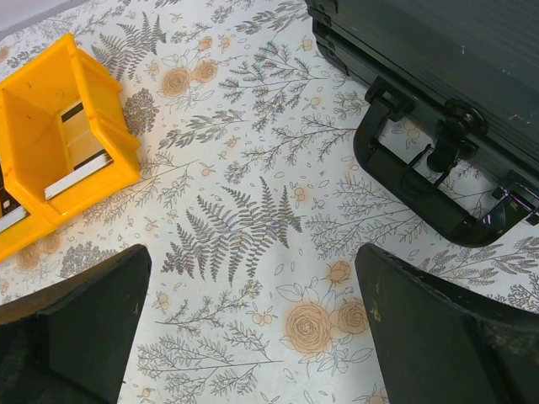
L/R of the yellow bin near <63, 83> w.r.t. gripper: left
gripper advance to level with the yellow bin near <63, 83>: 32.0 centimeters
